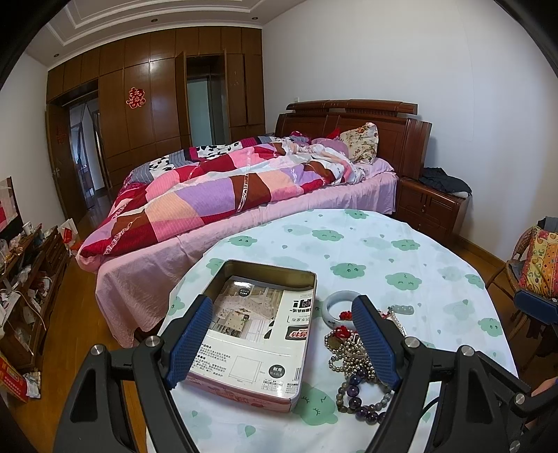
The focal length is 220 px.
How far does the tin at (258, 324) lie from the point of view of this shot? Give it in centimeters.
The tin at (258, 324) sits about 28.7 cm away.
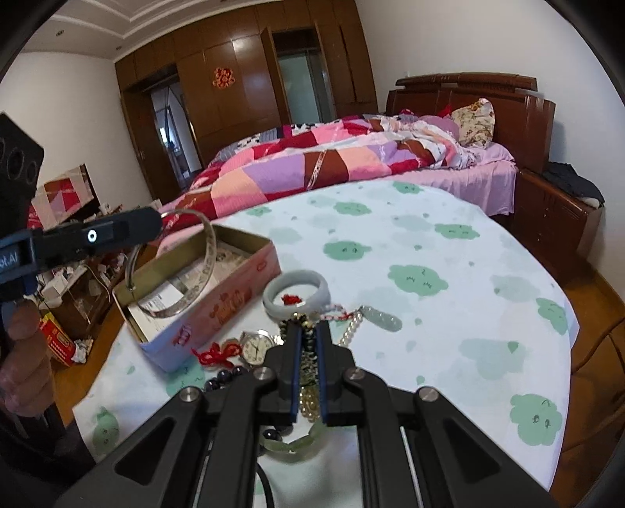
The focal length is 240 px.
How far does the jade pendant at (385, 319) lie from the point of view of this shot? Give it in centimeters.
The jade pendant at (385, 319) sits about 22.0 cm away.
